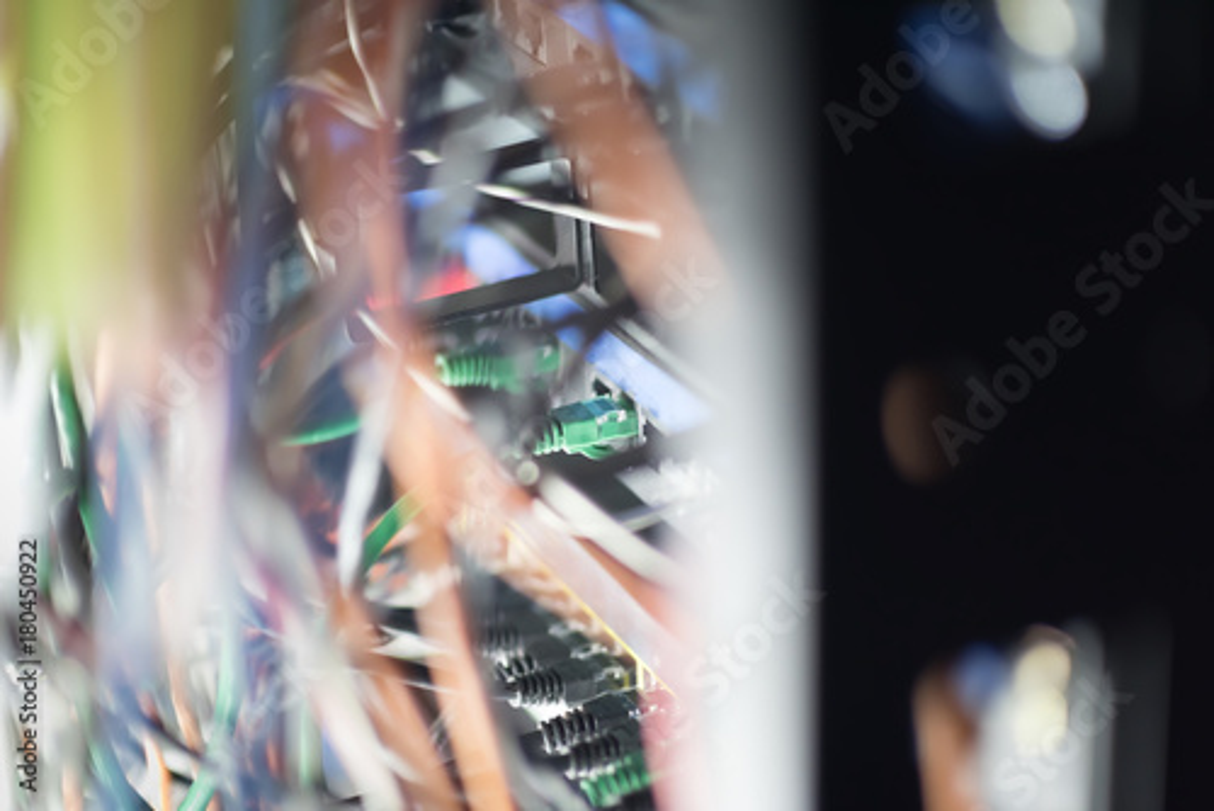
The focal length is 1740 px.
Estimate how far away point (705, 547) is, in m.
0.416
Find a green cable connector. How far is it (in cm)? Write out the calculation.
Location: (501, 367)
Opposite edges: (438, 372), (559, 365)
Apparent size = √((559 - 438)² + (372 - 365)²) = 121 px
True size ≈ 3.1 cm
Distance from the camera = focal length × true size / apparent size = 1740 × 3.1 / 121 = 44.6 cm
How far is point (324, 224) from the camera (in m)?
0.492
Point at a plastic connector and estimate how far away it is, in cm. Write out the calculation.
Location: (569, 683)
Opposite edges: (511, 693), (630, 671)
Apparent size = √((630 - 511)² + (693 - 671)²) = 121 px
True size ≈ 3.0 cm
Distance from the camera = focal length × true size / apparent size = 1740 × 3.0 / 121 = 43.1 cm
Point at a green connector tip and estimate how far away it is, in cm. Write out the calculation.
Location: (588, 428)
Opposite edges: (537, 440), (639, 416)
Apparent size = √((639 - 537)² + (440 - 416)²) = 105 px
True size ≈ 2.6 cm
Distance from the camera = focal length × true size / apparent size = 1740 × 2.6 / 105 = 43.1 cm
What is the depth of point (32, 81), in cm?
58.5
